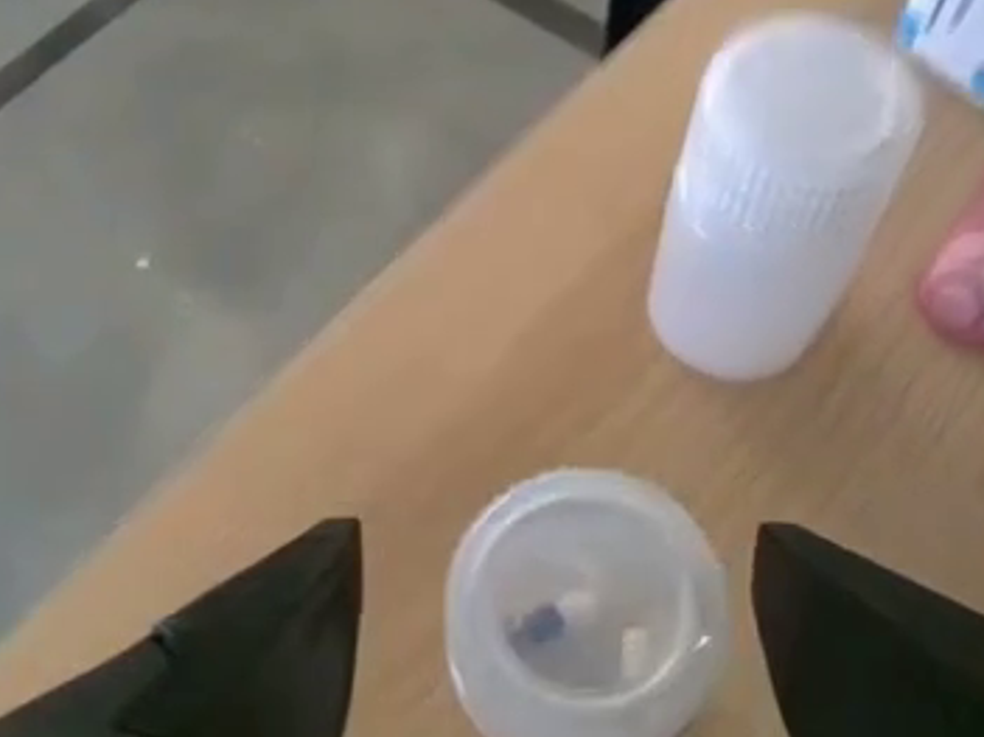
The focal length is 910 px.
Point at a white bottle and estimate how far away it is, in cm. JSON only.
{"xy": [808, 107], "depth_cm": 13.0}
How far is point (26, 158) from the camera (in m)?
1.471
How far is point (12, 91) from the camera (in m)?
1.532
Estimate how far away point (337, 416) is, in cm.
17.7
